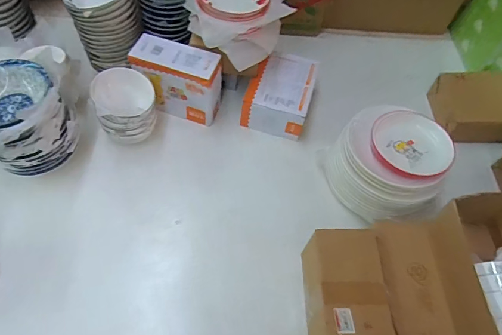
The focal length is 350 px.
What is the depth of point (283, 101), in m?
0.948
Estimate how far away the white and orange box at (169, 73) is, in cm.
95.8
